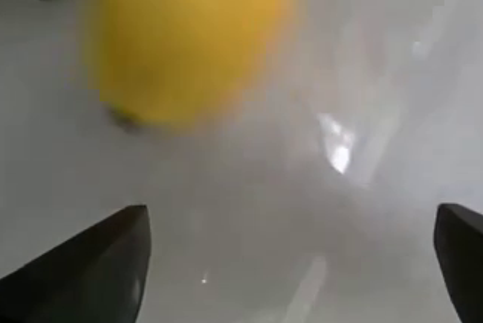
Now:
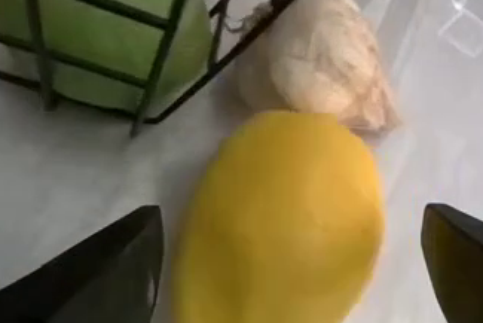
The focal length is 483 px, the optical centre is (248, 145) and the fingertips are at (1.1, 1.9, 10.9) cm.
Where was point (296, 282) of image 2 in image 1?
[168, 44]
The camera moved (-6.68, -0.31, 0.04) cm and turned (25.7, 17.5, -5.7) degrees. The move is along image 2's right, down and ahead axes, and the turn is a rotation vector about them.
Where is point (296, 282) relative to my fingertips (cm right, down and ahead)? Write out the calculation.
Match in image 1: (168, 44)
Lens distortion: small
Corrected for the turn = (168, 44) rotated by (-25.7, -17.5, 5.7) degrees = (0, 250)
Shift in x = 0 - 296 = -296 px
Pixels from centre = 0 - 248 = -248 px
Depth = (focal length × move right - pixels from centre × move ahead) / shift = (483 × (-6.68) - (-248) × 0.04) / (-296) = (-3226.44 - (-9.92)) / (-296) = -3216.52 / (-296) = 10.9 cm
Right of the camera = (x - centre x) × depth / focal length = (296 - 248) × 10.9 / 483 = 1.1 cm
Down from the camera = (y - centre y) × depth / focal length = (282 - 145) × 10.9 / 483 = 3.1 cm
From the fingertips = (right, down, depth) - fingertips = (1.1, 3.1, 10.9) - (1.1, 1.9, 10.9) = (0.0, 1.2, 0.0) cm
Is that point where the fingertips would close? maybe
